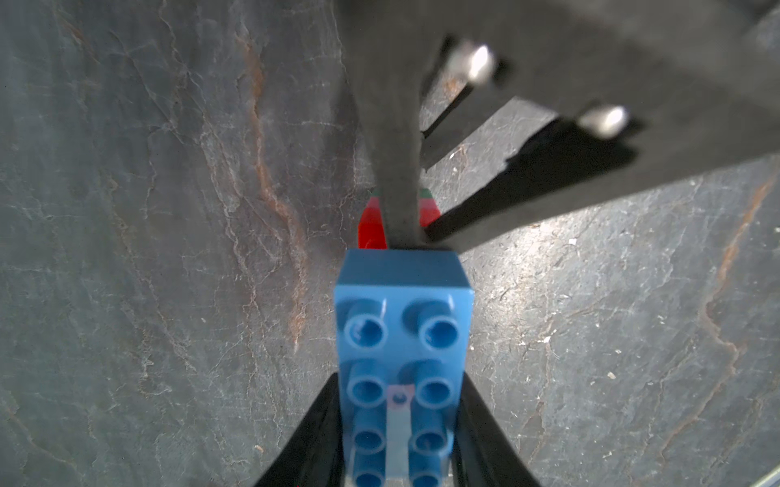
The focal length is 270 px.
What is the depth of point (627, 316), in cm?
17.0
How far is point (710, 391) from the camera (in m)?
0.186
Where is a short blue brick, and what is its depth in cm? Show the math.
Position in the image: (402, 295)
Endpoints: (339, 368), (463, 368)
Size in pixels = 463 - 339 = 124 px
Physical size ~ 3.1 cm
Distance = focal length * physical size / size in pixels = 270 * 3.1 / 124 = 6.8 cm
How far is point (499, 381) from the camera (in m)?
0.192
